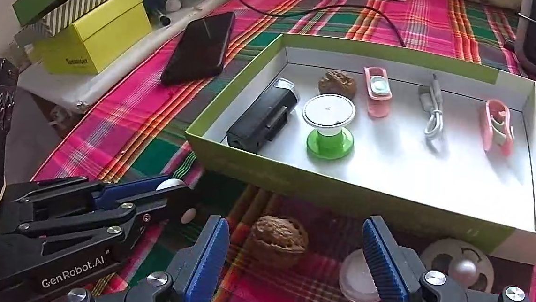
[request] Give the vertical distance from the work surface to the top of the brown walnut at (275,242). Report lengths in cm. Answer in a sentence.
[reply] The top of the brown walnut at (275,242) is 2.8 cm above the work surface.
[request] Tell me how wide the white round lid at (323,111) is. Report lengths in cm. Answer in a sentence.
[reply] Side to side, the width of the white round lid at (323,111) is about 3.3 cm.
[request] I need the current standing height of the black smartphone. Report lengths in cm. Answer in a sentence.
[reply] In this pose, the height of the black smartphone is 1.5 cm.
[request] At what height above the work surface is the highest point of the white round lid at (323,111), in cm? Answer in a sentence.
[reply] The top of the white round lid at (323,111) is 3.4 cm above the work surface.
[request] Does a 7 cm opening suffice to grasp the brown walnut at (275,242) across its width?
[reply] Yes.
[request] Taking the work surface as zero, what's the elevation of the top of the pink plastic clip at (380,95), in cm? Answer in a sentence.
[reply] Measured up from the work surface, the highest point of the pink plastic clip at (380,95) is at 2.5 cm.
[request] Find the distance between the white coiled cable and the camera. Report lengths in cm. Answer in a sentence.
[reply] The range from the camera to the white coiled cable is 21.2 cm.
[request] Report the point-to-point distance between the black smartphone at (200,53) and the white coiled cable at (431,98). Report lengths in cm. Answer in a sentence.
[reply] A straight line from the black smartphone at (200,53) to the white coiled cable at (431,98) would be 25.7 cm long.
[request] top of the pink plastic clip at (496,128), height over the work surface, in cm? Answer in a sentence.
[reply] Measured up from the work surface, the highest point of the pink plastic clip at (496,128) is at 1.9 cm.
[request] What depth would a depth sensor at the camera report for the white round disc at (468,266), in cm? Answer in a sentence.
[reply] The white round disc at (468,266) has a depth from the camera of 10.9 cm.
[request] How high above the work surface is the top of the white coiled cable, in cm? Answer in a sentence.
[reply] The top of the white coiled cable is 1.6 cm above the work surface.
